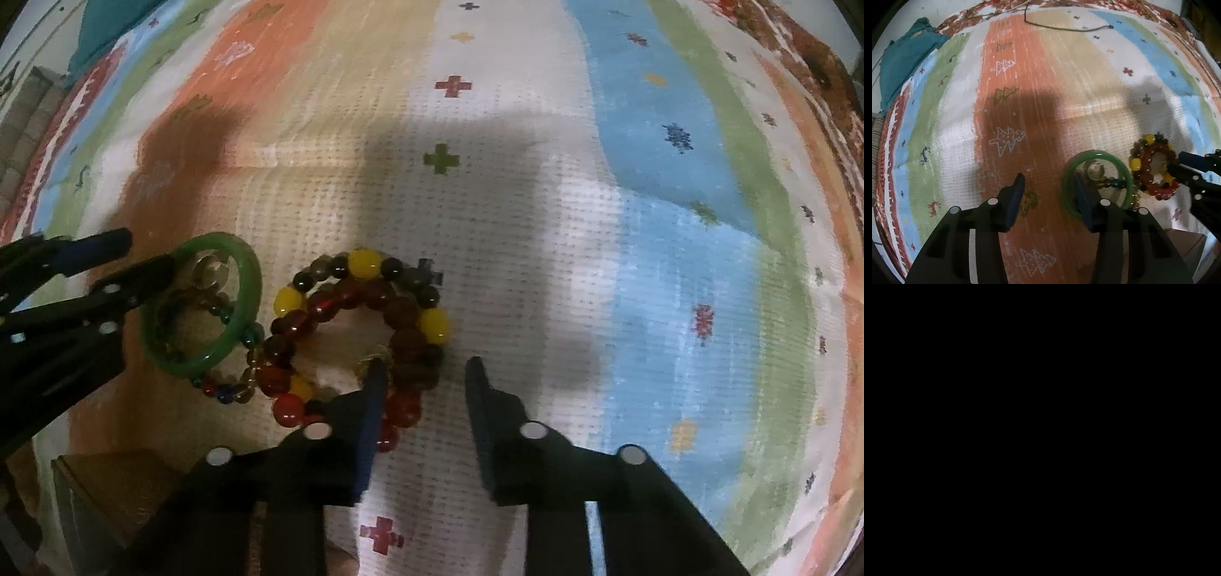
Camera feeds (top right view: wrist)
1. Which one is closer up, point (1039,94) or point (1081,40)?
point (1039,94)
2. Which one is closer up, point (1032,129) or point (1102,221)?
point (1102,221)
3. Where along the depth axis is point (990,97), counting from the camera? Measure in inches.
approximately 6.3 inches
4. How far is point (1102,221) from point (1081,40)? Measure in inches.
approximately 10.9 inches
